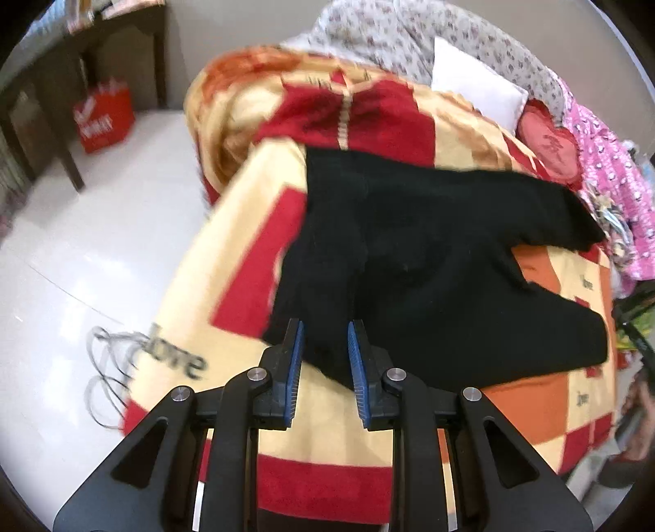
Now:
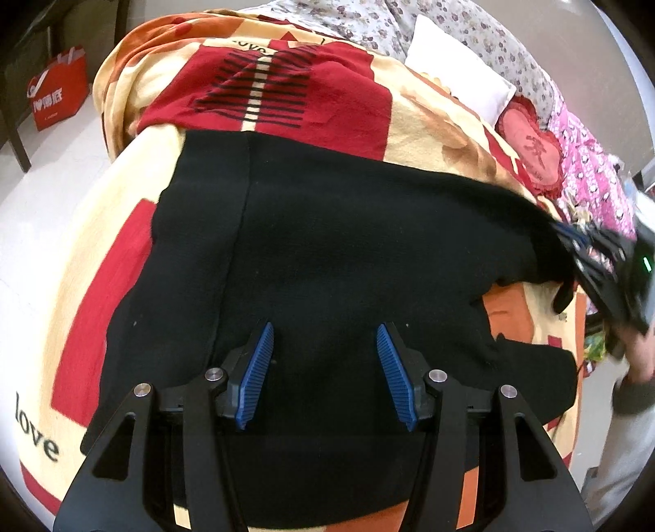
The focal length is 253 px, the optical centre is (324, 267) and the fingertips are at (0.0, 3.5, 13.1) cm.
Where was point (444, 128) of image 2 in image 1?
[471, 138]
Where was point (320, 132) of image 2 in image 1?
[392, 148]
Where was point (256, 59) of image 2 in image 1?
[342, 98]
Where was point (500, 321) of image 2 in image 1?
[530, 274]
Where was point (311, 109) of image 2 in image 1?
[383, 131]
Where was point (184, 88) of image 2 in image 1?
[289, 114]
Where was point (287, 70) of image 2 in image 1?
[363, 105]
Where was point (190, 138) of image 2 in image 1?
[310, 148]
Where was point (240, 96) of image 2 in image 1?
[332, 120]
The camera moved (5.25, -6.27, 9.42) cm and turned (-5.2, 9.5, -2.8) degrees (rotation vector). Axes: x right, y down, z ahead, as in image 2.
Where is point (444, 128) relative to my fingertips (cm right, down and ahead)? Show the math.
Same point in image 1: (471, 138)
Lens distortion: too large to triangulate
Estimated depth ≈ 21.1 cm
Right of the camera ≈ 12.5 cm
Down from the camera ≈ -14.4 cm
Offset = (right, down, depth) - fingertips = (12.5, -14.4, 21.1) - (0.0, 3.5, 13.1) = (12.5, -17.9, 8.0) cm
Would the fingertips close on that exact spot? no
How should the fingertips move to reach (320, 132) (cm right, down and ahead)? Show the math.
Same point in image 1: (392, 148)
Lens distortion: too large to triangulate
Estimated depth ≈ 21.0 cm
Right of the camera ≈ -0.4 cm
Down from the camera ≈ -12.5 cm
Offset = (right, down, depth) - fingertips = (-0.4, -12.5, 21.0) - (0.0, 3.5, 13.1) = (-0.4, -16.0, 7.9) cm
Would the fingertips close on that exact spot? no
